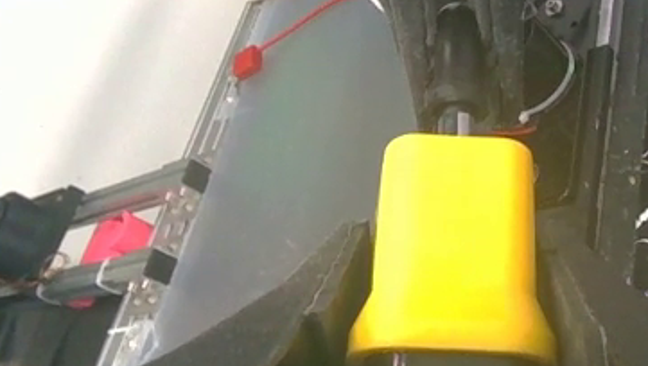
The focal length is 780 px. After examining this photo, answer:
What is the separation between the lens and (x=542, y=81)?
0.526 meters

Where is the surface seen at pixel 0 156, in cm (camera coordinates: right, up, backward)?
(-78.4, 7.0, -209.2)

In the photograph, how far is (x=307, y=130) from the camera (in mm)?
792

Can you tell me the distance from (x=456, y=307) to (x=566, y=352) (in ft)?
0.051

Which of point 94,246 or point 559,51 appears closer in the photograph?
point 559,51

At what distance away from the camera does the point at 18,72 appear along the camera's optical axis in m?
2.154

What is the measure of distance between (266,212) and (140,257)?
0.180 metres

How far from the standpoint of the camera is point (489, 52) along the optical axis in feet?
0.436

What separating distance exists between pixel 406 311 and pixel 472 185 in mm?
21

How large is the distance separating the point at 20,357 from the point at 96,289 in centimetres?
19.9

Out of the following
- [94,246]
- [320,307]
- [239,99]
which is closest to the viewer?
[320,307]

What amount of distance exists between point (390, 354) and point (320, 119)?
0.683 meters

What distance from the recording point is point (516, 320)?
0.337ft

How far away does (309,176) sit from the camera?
0.745 meters

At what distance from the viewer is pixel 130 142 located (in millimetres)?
2228

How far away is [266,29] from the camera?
999 millimetres

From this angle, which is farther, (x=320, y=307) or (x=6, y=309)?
(x=6, y=309)

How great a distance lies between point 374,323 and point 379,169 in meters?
0.562

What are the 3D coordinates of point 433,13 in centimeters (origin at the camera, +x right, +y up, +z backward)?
(1.9, 3.0, -13.4)

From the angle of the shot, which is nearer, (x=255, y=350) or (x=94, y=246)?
(x=255, y=350)

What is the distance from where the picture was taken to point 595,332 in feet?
0.271

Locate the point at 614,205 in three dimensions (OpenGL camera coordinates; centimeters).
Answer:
(18.0, -1.4, -46.1)

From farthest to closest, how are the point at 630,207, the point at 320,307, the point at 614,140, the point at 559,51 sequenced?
1. the point at 559,51
2. the point at 614,140
3. the point at 630,207
4. the point at 320,307
